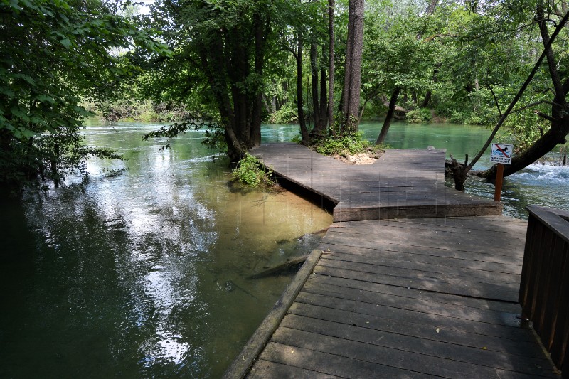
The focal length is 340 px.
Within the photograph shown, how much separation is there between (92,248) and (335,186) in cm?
481

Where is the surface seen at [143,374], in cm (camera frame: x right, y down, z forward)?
(-136, 179, 324)

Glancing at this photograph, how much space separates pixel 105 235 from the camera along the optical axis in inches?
261

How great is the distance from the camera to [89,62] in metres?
5.29

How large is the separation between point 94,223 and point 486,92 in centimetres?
1109

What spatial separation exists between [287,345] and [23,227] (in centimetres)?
712

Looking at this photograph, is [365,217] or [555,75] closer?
[365,217]

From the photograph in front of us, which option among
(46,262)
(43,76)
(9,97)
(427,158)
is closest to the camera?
(9,97)

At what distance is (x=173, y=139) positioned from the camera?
943 inches

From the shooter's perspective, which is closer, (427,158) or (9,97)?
(9,97)

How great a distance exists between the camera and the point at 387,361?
234 centimetres

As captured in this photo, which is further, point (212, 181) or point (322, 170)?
point (212, 181)

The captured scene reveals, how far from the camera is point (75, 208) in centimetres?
829

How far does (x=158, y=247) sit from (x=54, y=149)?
656cm

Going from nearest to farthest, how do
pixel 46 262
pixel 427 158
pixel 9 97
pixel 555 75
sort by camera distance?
pixel 9 97
pixel 46 262
pixel 555 75
pixel 427 158

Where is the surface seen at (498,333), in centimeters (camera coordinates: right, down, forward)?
(166, 111, 259)

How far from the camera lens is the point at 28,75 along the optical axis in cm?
382

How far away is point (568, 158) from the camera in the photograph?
48.3ft

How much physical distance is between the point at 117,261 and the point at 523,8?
30.9ft

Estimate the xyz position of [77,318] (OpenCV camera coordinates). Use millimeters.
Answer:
(-2518, 1563, 4070)

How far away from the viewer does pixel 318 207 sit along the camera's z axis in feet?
25.7

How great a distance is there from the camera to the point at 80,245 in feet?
20.2

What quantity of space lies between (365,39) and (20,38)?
1186cm
